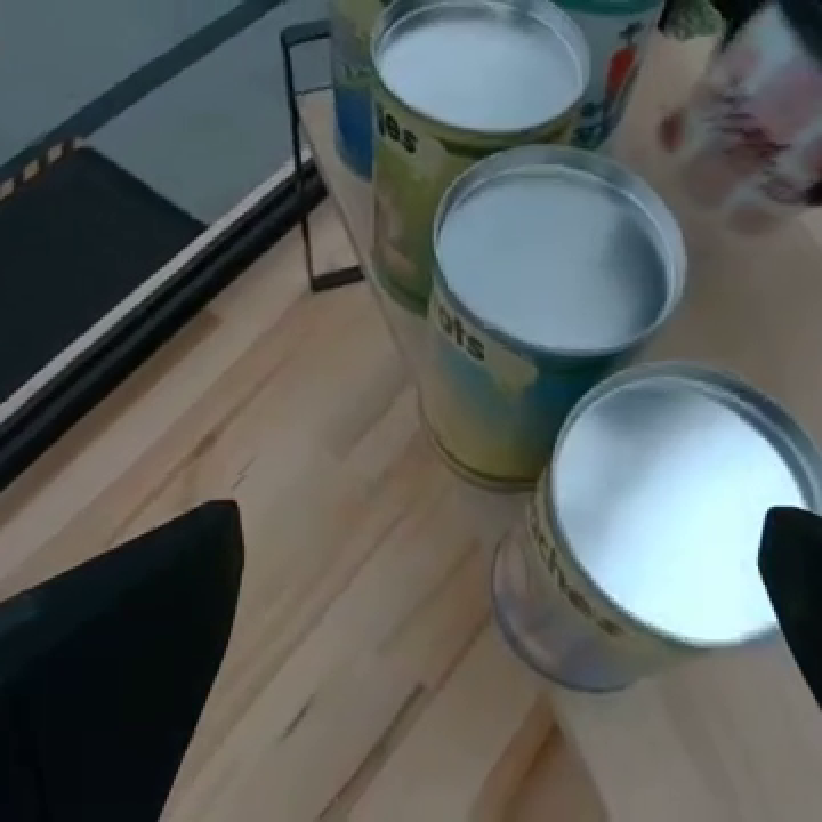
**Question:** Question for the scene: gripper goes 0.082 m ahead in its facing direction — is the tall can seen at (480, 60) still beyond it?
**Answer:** yes

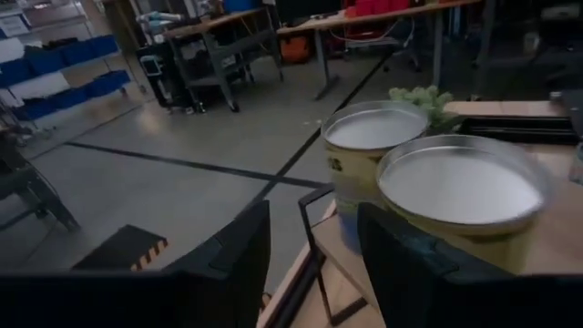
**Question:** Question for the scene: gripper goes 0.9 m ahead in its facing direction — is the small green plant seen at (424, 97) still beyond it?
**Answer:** no

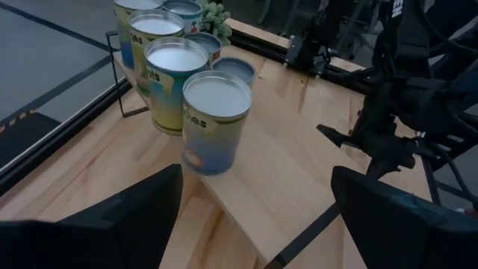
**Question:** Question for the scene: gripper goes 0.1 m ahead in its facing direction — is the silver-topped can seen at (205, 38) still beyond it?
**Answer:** yes

